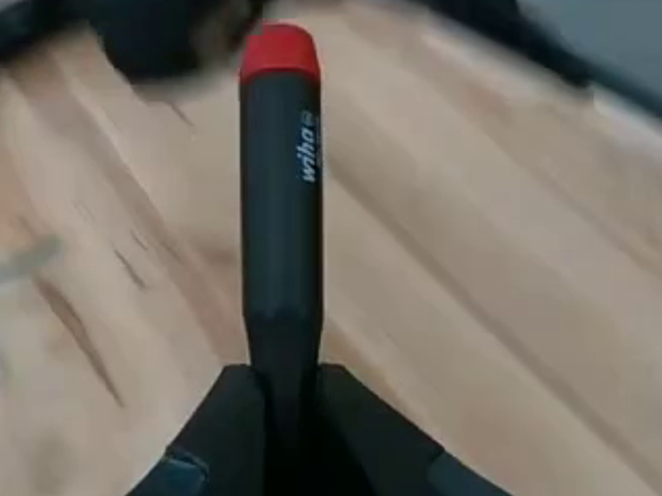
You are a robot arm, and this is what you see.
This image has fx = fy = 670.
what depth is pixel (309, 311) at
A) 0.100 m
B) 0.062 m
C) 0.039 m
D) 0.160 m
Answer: A) 0.100 m
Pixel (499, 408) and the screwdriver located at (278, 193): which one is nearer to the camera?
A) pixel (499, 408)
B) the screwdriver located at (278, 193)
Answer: B) the screwdriver located at (278, 193)
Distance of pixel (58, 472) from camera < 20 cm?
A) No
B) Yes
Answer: A) No
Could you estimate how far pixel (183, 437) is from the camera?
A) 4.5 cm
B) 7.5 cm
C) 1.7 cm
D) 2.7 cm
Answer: B) 7.5 cm
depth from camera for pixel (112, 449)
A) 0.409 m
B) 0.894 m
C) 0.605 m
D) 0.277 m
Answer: D) 0.277 m
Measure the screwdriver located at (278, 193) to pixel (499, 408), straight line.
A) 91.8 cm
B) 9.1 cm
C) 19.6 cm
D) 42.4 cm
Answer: C) 19.6 cm
